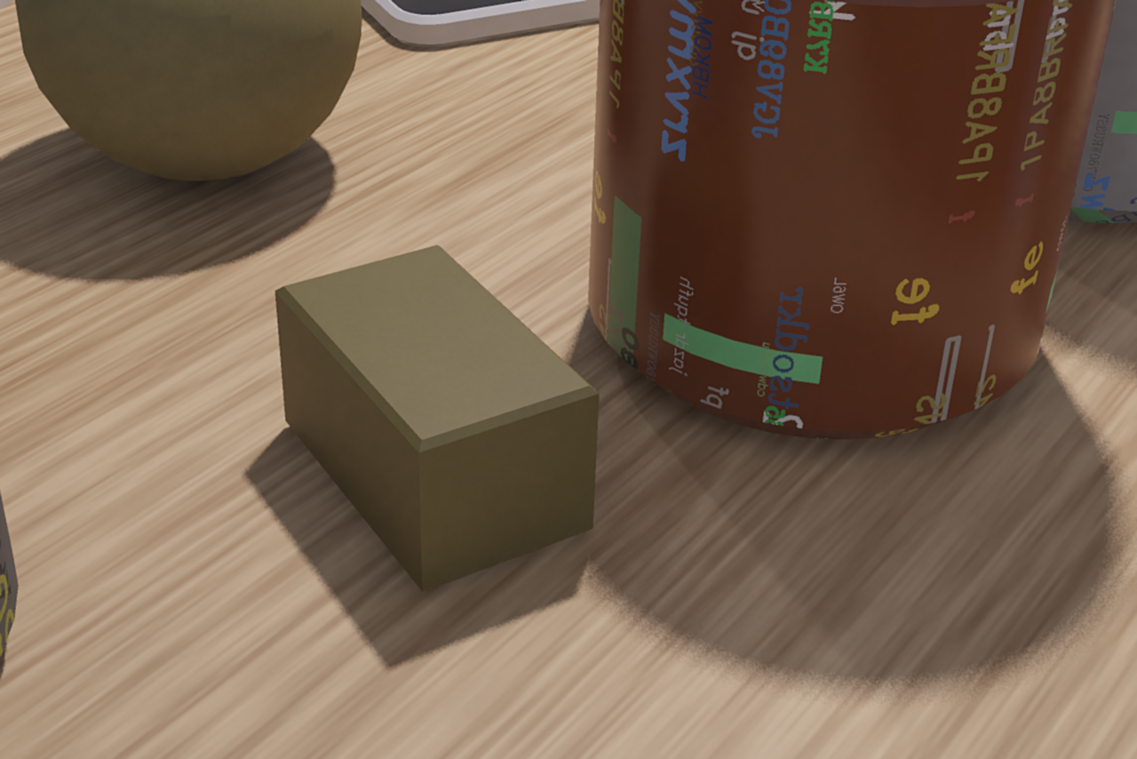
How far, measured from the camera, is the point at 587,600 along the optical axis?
0.244 m

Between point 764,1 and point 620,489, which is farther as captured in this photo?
point 620,489

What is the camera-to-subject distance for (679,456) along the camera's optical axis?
10.78 inches

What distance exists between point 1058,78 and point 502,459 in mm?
98

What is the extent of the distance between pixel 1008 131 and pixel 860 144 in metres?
0.023

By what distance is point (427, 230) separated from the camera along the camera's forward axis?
333mm

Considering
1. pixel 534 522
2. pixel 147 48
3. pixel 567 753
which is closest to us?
pixel 567 753

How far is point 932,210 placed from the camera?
24.9 centimetres

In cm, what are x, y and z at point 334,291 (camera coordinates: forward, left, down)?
(26.1, 3.6, -1.4)

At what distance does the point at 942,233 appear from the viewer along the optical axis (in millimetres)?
252

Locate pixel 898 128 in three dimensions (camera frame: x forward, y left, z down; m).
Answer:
(0.241, -0.047, -0.036)

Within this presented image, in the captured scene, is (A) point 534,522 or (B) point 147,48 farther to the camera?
(B) point 147,48

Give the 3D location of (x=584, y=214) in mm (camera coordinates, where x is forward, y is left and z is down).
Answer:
(340, -3, -33)

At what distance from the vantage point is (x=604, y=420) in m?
0.281

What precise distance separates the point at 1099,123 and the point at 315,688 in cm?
19.0

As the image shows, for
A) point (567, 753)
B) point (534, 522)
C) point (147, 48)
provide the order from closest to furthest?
point (567, 753) → point (534, 522) → point (147, 48)

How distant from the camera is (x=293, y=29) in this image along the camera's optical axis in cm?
31.4

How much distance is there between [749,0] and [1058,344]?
0.342 ft

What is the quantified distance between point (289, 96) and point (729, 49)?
0.109 meters

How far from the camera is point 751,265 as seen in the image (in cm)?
25.8

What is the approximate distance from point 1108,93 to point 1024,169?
0.081 metres

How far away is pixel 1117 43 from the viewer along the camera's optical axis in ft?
1.038
